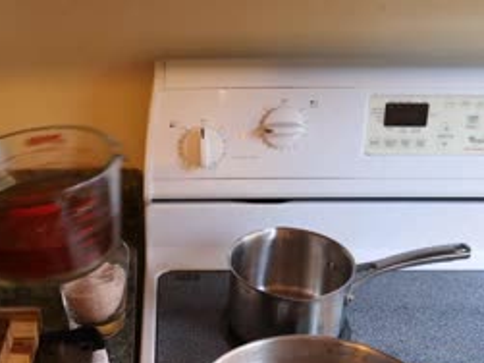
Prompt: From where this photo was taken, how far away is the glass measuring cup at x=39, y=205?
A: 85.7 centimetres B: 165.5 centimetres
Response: A

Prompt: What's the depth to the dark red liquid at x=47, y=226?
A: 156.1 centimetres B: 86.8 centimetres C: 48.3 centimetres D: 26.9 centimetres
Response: B

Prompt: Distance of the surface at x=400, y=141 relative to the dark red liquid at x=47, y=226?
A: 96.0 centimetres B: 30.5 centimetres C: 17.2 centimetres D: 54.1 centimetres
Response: D

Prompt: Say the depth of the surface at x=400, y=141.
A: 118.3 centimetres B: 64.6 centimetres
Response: A

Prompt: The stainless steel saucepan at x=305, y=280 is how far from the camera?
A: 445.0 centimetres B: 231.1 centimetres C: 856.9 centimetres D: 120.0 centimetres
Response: D

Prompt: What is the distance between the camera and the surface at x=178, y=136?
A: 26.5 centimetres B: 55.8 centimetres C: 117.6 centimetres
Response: C

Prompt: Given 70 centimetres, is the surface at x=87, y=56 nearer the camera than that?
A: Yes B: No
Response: B

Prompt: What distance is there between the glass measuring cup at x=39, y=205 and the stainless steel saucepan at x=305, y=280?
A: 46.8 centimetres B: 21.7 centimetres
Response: A

